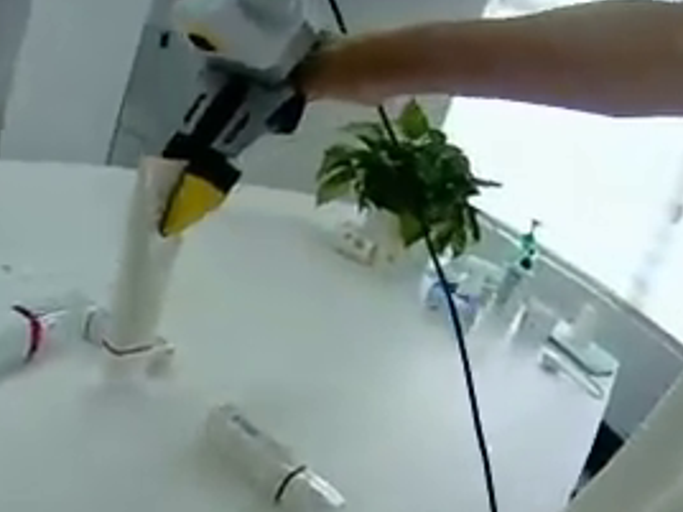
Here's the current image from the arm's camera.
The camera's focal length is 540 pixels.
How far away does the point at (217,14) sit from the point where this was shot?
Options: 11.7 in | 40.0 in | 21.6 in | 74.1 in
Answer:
11.7 in
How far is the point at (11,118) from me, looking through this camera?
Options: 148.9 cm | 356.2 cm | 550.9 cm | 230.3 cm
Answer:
230.3 cm
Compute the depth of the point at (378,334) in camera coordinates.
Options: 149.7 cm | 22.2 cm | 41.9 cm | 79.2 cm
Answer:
79.2 cm
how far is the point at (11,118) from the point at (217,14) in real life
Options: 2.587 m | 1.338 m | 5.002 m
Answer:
2.587 m
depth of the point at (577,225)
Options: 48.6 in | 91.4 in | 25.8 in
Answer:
91.4 in
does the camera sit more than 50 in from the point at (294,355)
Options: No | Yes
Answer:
No
